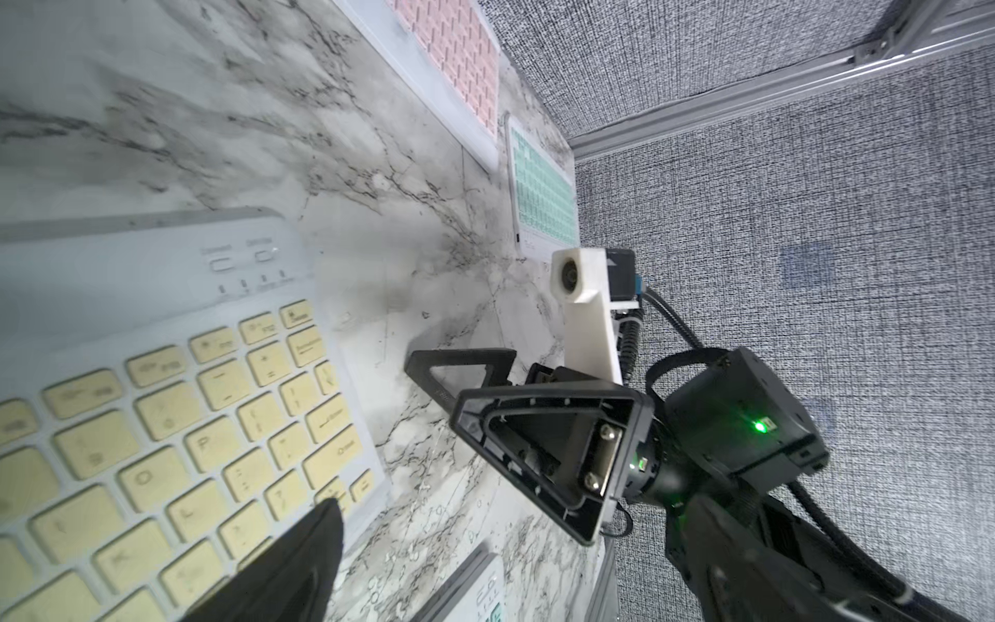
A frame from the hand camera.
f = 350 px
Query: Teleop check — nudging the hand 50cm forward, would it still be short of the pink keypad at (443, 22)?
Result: no
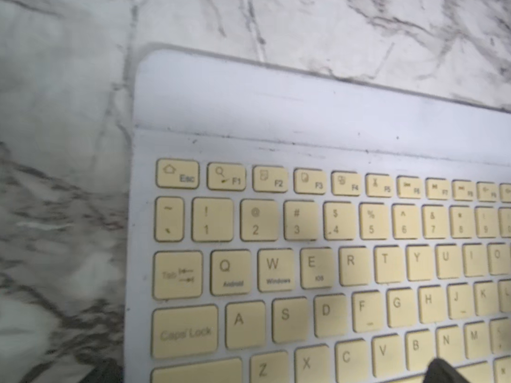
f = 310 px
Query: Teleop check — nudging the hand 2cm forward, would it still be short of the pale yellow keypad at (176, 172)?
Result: yes
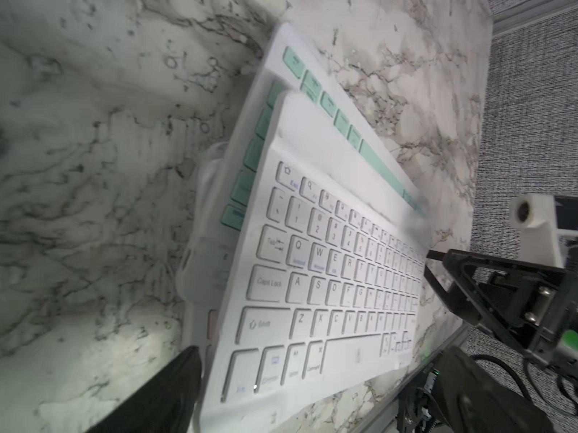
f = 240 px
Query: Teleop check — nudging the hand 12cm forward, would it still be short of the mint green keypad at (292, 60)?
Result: no
